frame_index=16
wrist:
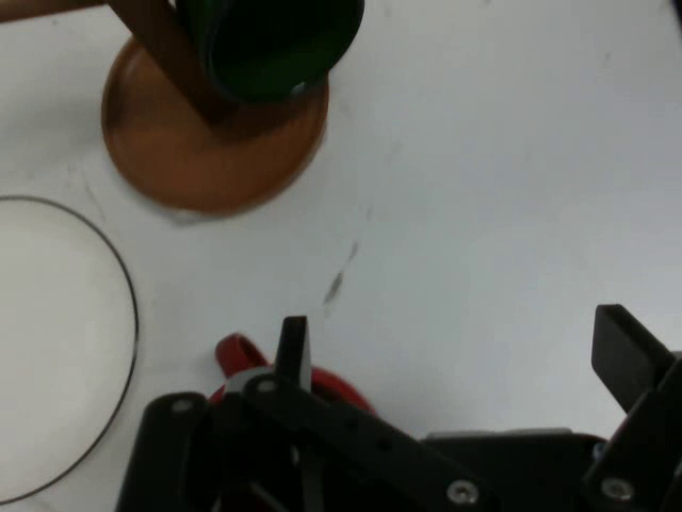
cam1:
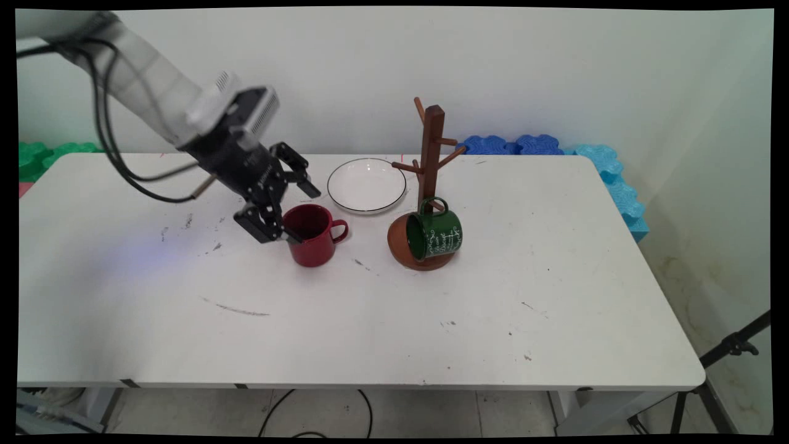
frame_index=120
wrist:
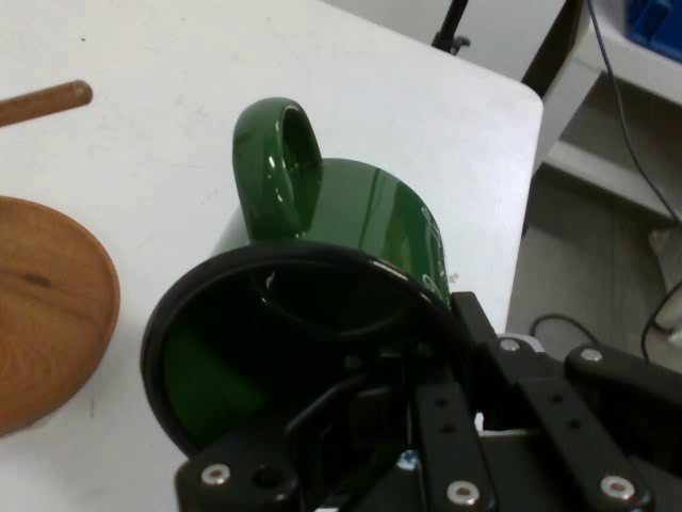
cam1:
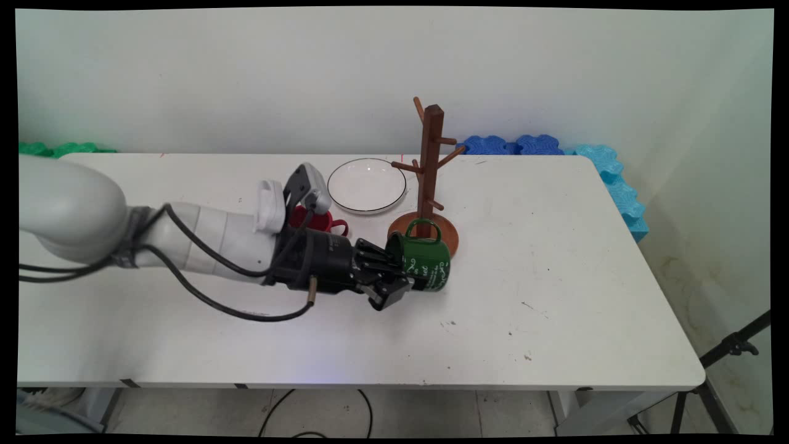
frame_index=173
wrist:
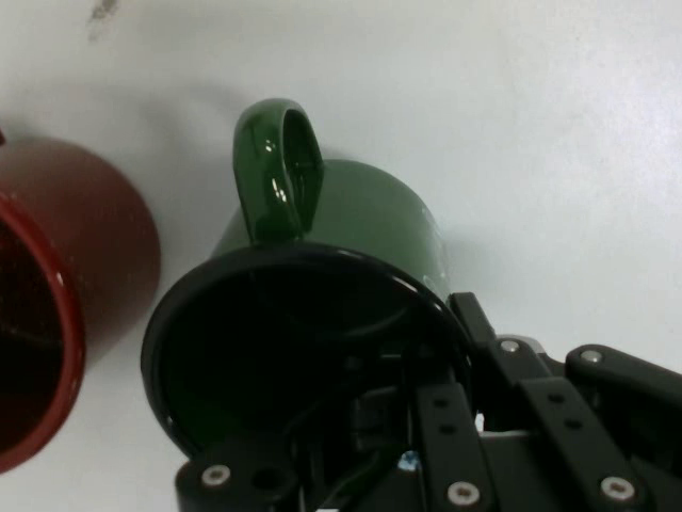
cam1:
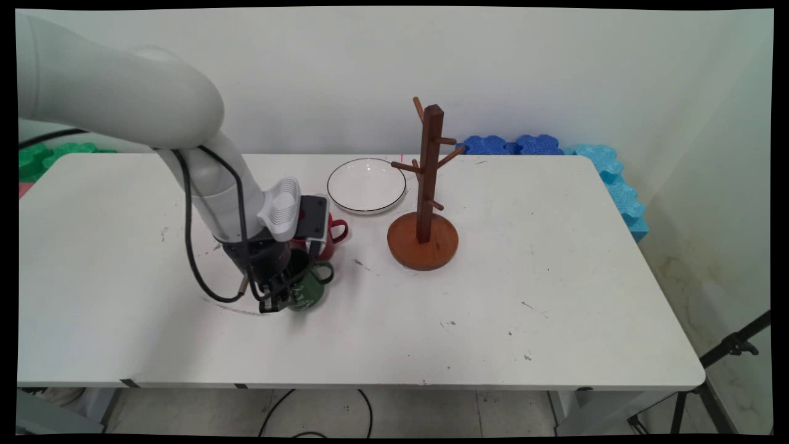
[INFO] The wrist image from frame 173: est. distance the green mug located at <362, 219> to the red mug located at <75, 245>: 0.081m
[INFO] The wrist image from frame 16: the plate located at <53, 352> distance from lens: 0.397m
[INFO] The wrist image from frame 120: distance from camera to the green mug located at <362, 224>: 0.166m
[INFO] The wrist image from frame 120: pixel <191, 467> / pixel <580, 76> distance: 1.053m
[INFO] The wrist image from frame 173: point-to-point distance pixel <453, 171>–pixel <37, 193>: 0.143m
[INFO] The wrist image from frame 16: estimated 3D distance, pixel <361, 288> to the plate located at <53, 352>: 0.192m
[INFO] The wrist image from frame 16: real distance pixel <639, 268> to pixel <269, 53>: 0.243m
